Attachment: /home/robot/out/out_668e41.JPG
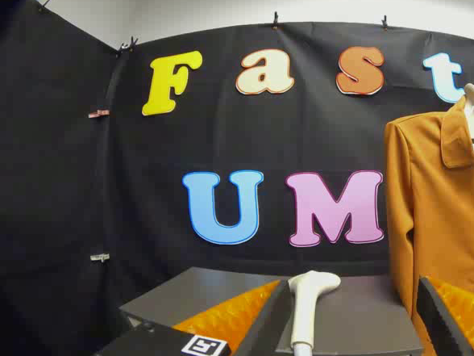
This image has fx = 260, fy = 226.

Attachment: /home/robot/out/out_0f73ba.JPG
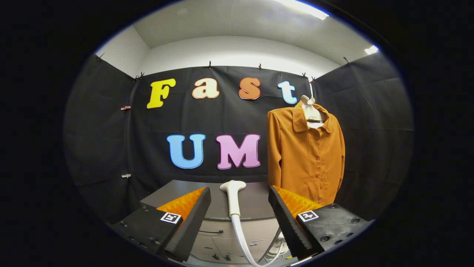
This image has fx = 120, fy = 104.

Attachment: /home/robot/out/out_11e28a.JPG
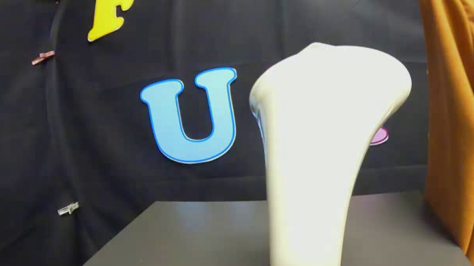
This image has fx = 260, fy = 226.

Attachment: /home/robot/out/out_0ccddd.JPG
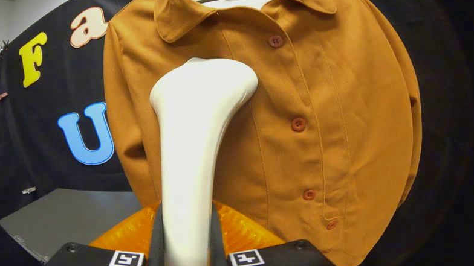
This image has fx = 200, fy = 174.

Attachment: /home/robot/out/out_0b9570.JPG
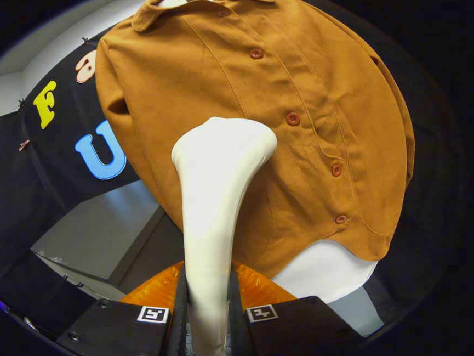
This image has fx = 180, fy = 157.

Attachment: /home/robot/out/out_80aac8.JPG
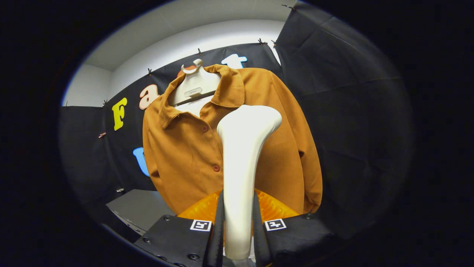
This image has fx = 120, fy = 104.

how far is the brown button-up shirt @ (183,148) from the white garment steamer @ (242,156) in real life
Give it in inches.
It's about 7.7in.

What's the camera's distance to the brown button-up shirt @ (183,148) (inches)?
Roughly 10.7in.

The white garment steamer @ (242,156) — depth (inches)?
Roughly 5.1in.

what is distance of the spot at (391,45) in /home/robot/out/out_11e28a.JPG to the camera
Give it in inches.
The camera is 26.2in from the spot at (391,45) in /home/robot/out/out_11e28a.JPG.

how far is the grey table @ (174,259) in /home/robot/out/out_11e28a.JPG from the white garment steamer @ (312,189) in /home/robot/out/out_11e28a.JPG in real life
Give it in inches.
Straight line: 11.6in.

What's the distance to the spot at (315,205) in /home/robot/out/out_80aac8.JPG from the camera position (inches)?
About 10.7in from the camera.

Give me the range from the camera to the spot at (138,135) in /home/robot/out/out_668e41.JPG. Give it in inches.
Depth: 45.9in.

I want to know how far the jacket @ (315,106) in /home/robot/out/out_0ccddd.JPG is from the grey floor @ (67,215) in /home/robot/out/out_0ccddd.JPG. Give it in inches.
That's roughly 22.0in.

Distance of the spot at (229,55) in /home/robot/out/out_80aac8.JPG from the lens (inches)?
About 33.9in.

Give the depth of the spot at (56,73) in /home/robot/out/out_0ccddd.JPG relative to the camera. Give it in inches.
I'd estimate 25.0in.

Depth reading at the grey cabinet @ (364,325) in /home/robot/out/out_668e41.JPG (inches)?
13.3in from the camera.

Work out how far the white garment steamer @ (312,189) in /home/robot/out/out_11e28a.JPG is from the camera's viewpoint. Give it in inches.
It's 4.5in away.

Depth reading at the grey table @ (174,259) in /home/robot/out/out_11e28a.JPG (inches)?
I'd say 12.4in.

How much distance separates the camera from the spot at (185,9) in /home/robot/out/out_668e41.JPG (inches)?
I'd estimate 48.8in.

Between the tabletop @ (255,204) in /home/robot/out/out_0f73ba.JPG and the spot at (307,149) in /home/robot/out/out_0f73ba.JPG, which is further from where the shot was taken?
It's the spot at (307,149) in /home/robot/out/out_0f73ba.JPG.

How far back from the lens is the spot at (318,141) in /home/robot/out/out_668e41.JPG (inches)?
It's roughly 37.4in from the lens.

